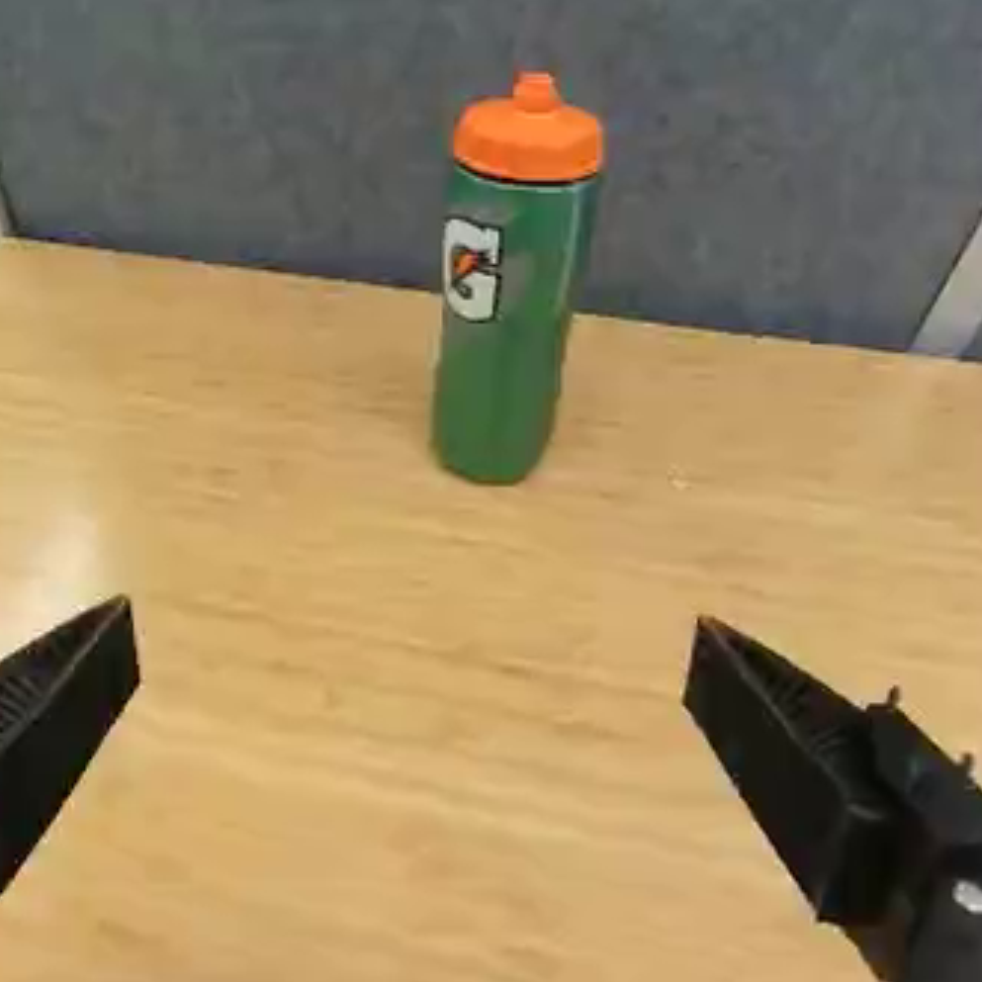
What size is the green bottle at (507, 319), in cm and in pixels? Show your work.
Physical size ≈ 21.7 cm
Opposite edges: (488, 482), (537, 73)
Apparent size = √((537 − 488)² + (482 − 73)²) = 412 px
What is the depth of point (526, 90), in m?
0.314
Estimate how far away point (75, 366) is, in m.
0.509
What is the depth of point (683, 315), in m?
0.610
